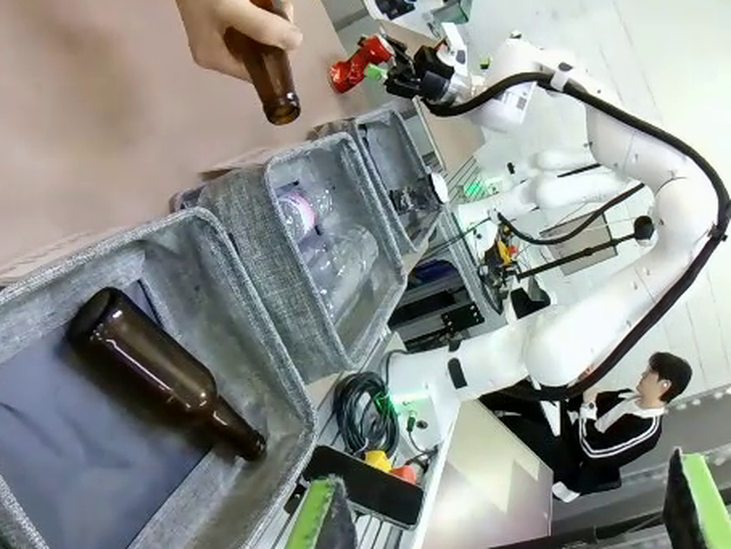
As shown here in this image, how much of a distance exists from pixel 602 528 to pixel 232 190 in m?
0.608

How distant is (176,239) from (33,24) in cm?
24.8

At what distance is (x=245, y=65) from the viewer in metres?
0.471

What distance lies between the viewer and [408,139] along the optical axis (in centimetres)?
106.3

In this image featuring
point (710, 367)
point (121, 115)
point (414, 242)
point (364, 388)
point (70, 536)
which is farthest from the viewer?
point (710, 367)

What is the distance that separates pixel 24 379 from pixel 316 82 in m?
0.767

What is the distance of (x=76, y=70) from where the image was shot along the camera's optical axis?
476 mm

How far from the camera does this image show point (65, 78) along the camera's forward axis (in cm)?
46.2

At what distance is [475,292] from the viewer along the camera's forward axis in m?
2.009

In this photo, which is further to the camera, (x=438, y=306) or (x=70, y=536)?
(x=438, y=306)

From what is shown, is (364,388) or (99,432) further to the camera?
(364,388)

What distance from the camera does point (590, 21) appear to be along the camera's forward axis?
299.1cm

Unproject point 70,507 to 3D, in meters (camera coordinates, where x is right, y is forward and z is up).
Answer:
(-0.201, 0.334, -0.151)

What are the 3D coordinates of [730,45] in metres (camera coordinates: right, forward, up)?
(2.063, 2.733, 1.377)

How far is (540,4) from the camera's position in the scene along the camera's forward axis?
3.052 m

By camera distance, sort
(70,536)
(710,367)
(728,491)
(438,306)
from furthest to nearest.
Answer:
1. (710,367)
2. (438,306)
3. (728,491)
4. (70,536)

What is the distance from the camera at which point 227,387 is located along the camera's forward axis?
0.506 meters

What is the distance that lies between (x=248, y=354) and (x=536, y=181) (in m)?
1.713

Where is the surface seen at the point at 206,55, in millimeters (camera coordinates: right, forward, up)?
(-137, 468, 189)

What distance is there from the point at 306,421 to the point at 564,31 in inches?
127.04

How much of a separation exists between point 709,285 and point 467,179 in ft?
6.707

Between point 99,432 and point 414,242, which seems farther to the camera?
point 414,242

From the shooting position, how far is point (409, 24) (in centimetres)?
220.4
